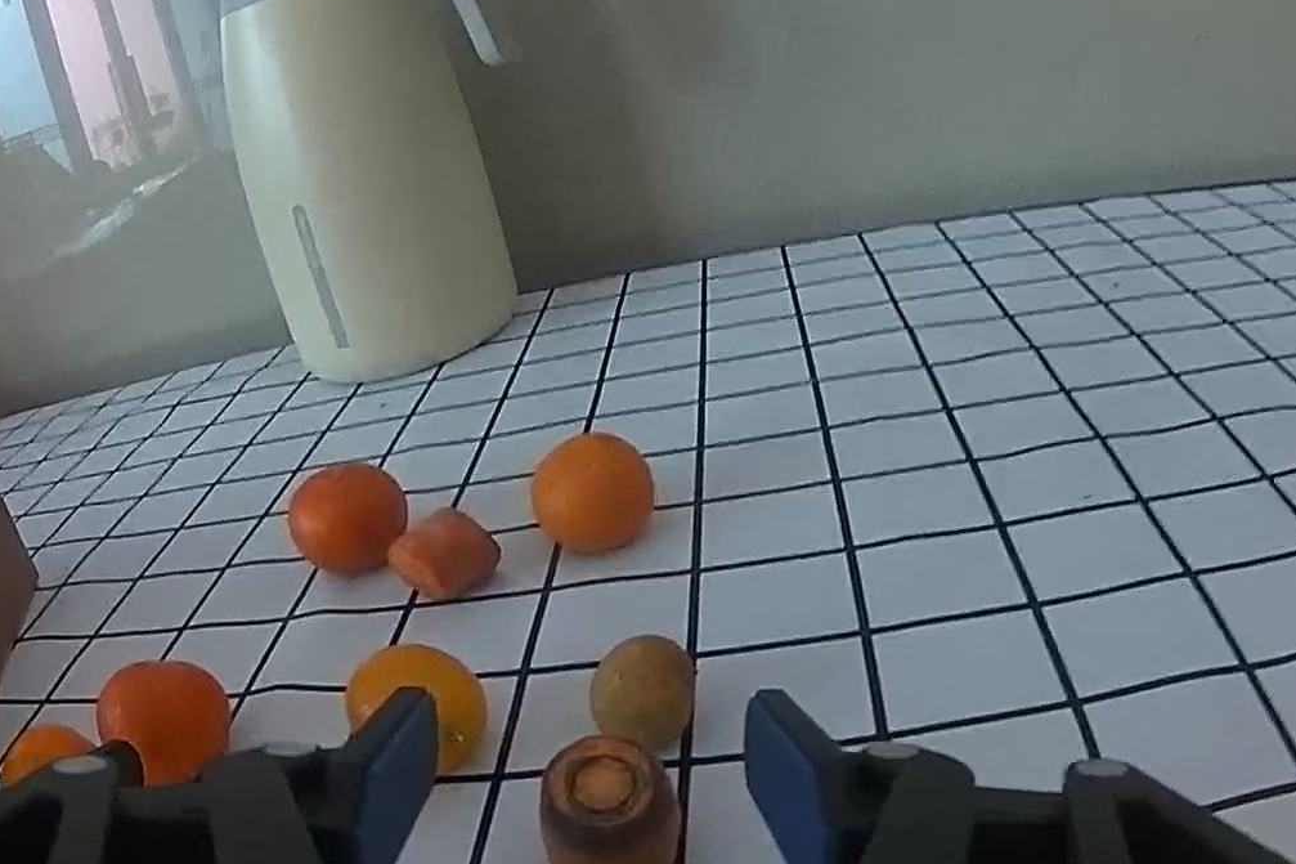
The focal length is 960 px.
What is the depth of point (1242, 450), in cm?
26.4
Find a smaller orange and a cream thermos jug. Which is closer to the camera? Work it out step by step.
Smaller orange: at (590, 488), depth ≈ 29.7 cm
Cream thermos jug: at (368, 192), depth ≈ 46.0 cm
Depths: 29.7 < 46.0
Closer to the camera: smaller orange
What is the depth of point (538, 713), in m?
0.25
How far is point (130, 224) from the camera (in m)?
0.63
